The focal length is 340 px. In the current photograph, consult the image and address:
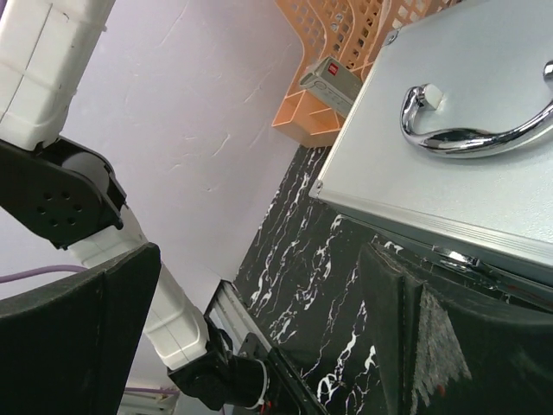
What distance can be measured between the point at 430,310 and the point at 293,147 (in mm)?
695

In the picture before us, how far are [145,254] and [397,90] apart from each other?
0.204m

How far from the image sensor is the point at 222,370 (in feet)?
1.375

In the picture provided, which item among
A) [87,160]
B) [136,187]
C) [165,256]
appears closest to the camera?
[87,160]

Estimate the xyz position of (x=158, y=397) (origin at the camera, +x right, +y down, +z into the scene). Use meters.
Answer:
(-0.258, 0.405, 0.732)

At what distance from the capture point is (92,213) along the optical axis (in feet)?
0.959

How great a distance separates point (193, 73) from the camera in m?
0.656

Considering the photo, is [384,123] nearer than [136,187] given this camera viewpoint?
Yes

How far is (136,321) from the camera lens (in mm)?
121

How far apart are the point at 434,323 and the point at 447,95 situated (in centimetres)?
16.2

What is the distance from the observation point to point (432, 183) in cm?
17.7

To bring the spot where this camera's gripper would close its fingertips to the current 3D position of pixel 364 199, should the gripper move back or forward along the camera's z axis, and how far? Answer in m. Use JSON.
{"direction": "forward", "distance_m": 0.071}

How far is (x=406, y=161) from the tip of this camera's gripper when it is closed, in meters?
0.110

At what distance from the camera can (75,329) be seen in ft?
0.272

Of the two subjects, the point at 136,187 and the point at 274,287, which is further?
the point at 136,187

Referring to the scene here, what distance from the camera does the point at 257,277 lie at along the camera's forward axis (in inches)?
25.47

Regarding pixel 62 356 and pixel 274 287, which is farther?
pixel 274 287

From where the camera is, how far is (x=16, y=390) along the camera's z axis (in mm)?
66

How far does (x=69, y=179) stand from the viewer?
27.6 centimetres

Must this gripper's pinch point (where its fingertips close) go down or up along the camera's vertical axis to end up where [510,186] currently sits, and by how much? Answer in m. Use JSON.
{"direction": "up", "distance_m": 0.027}

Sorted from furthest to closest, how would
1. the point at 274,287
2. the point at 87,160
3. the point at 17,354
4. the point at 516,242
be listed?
the point at 274,287 > the point at 87,160 > the point at 516,242 > the point at 17,354

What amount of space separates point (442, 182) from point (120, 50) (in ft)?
2.055

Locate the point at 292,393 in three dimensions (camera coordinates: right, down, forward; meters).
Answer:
(0.020, 0.234, 0.431)

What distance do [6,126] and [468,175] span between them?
1.047 ft

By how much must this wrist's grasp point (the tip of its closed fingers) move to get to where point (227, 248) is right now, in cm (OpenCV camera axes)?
(-10.1, 6.7, 60.2)

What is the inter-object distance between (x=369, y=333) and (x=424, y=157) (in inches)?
9.79

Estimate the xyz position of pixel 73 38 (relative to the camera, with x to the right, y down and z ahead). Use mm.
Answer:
(-154, -130, 253)
